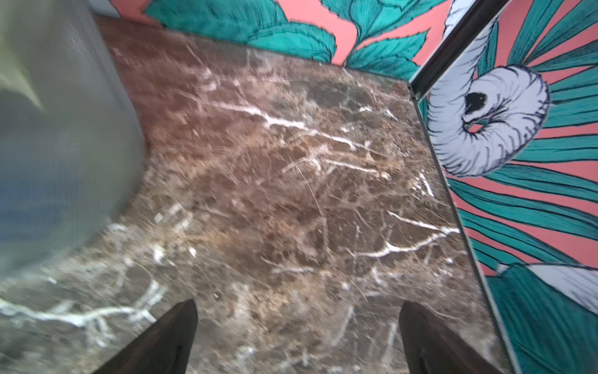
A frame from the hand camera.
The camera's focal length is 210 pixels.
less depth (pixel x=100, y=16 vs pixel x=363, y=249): Pixel x=363, y=249
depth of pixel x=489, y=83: 35 centimeters
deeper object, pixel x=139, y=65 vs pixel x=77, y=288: Pixel x=139, y=65
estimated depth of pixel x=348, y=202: 28 centimeters
